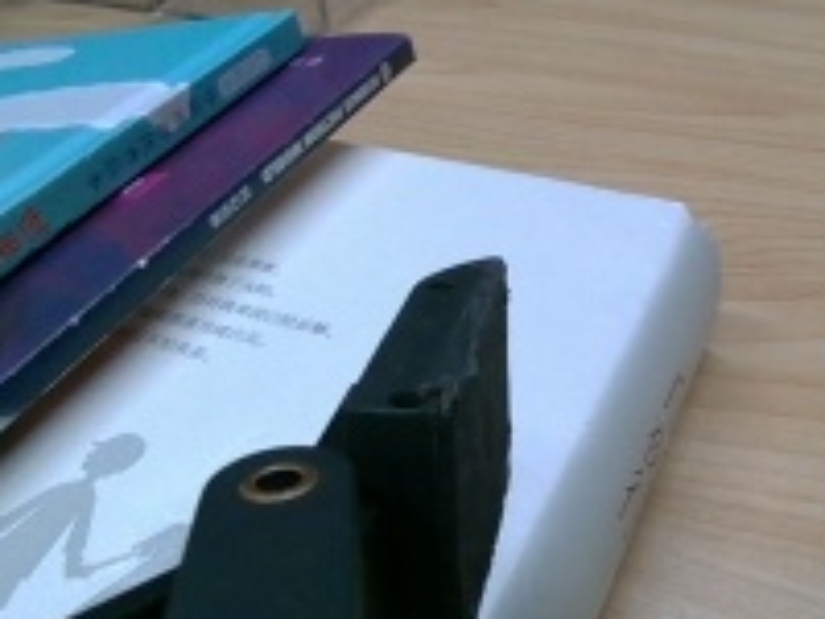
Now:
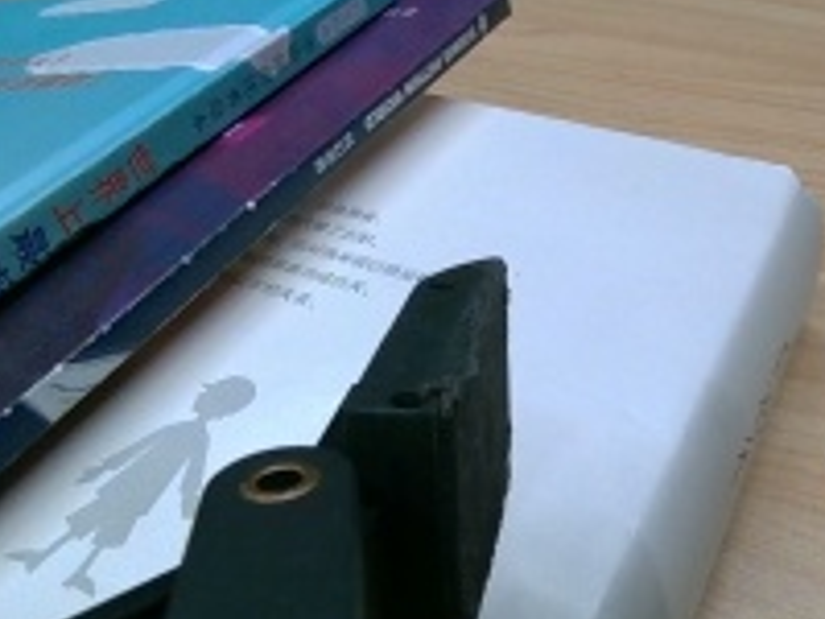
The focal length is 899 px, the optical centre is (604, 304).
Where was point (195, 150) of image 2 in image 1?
[91, 209]
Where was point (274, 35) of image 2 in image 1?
[174, 90]
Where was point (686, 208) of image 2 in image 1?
[580, 247]
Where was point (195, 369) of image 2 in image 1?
[85, 428]
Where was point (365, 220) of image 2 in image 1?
[263, 271]
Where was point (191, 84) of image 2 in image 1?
[88, 143]
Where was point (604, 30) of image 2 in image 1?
[525, 67]
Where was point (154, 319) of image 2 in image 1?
[41, 381]
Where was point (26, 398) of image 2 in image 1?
out of view
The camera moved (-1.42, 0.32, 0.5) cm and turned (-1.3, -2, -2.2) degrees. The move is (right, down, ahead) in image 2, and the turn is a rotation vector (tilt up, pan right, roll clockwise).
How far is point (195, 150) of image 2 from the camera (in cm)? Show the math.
Match in image 1: (91, 209)
Lens distortion: small
Without the rotation = (91, 209) rotated by (1.3, 2, 2.2) degrees = (135, 172)
Disparity in x = 135 - 195 = -60 px
Pixels from centre = 135 - 604 = -469 px
Depth = (focal length * move right - pixels from centre * move ahead) / disparity = (899 * (-1.42) - (-469) * 0.5) / (-60) = (-1276.58 - (-234.5)) / (-60) = -1042.08 / (-60) = 17.4 cm
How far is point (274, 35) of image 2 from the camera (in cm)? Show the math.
Match in image 1: (174, 90)
Lens distortion: small
Without the rotation = (174, 90) rotated by (1.3, 2, 2.2) degrees = (218, 56)
Disparity in x = 218 - 274 = -56 px
Pixels from centre = 218 - 604 = -386 px
Depth = (focal length * move right - pixels from centre * move ahead) / disparity = (899 * (-1.42) - (-386) * 0.5) / (-56) = (-1276.58 - (-193)) / (-56) = -1083.58 / (-56) = 19.3 cm
